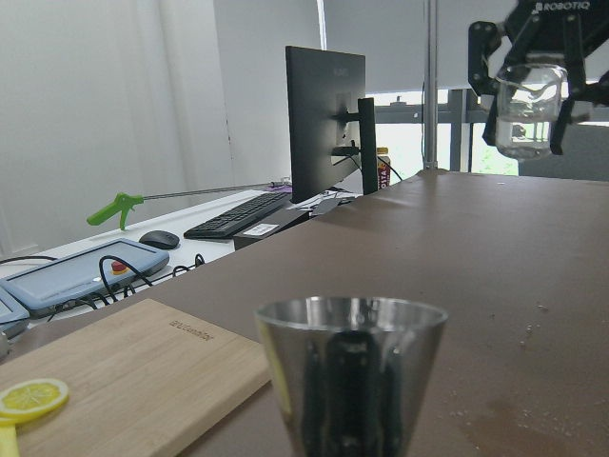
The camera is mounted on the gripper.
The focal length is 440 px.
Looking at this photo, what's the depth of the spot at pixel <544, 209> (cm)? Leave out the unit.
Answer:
89.7
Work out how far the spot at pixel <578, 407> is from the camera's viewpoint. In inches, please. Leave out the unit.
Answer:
14.4
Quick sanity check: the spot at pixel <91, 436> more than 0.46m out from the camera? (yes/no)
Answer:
no
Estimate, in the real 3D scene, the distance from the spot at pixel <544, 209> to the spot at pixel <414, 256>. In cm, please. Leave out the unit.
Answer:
37.5
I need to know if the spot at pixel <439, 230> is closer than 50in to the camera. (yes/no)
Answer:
yes
